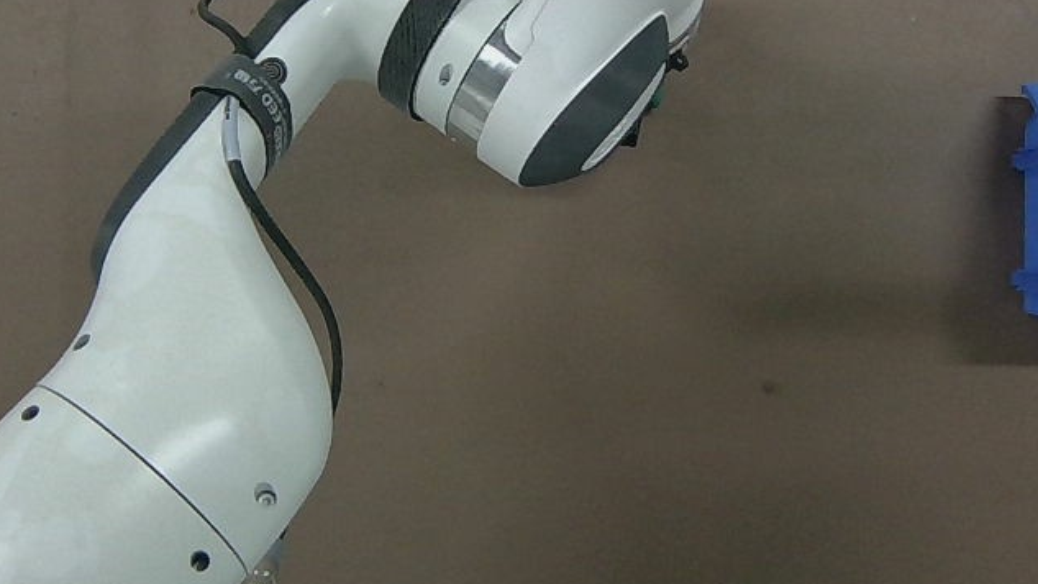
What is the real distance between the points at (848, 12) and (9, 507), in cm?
66.7
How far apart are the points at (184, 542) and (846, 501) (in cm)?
56.7
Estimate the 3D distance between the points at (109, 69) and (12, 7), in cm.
8.9
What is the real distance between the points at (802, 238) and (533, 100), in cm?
38.6
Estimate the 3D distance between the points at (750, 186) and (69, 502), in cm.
56.7
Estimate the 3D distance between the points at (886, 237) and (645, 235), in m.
0.18
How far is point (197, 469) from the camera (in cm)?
39.8
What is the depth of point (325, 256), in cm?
84.3
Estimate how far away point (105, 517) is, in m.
0.38
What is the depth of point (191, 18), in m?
0.86
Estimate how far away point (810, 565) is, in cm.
82.3
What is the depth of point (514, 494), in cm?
83.4
